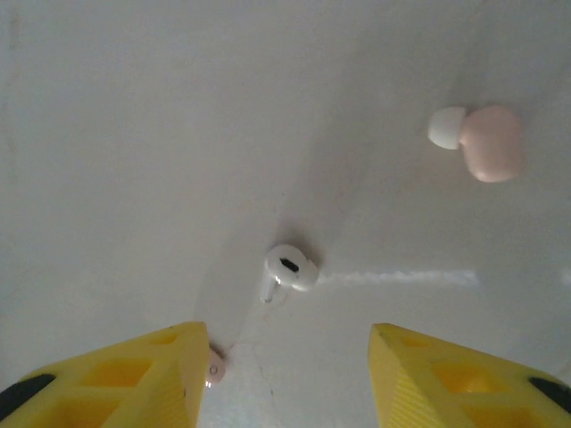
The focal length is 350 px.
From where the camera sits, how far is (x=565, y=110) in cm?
9.6

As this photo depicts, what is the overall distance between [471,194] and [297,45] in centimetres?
7.4

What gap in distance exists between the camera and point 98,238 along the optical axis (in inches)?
7.33

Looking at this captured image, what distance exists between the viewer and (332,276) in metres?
0.144

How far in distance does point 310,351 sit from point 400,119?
11.3 centimetres

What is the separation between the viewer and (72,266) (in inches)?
8.05

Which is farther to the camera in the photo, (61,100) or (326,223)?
(61,100)

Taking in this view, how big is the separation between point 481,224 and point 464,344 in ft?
0.171

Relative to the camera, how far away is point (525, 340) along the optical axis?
0.126 m

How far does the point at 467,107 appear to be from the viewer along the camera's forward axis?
103mm

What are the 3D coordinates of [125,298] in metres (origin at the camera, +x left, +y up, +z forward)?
(0.090, -0.048, 0.199)

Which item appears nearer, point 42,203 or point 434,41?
point 434,41

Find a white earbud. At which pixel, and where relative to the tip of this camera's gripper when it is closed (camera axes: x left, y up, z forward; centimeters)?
(287, 272), offset (0.0, 1.1, 4.4)

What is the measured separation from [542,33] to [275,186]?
0.092 m

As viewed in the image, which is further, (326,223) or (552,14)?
(326,223)

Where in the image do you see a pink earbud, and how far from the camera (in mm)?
[486,144], 99 mm

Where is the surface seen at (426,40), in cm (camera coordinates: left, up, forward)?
(-4.1, 5.0, 10.0)

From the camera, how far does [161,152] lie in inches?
5.85

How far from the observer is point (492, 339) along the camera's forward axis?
13.1cm
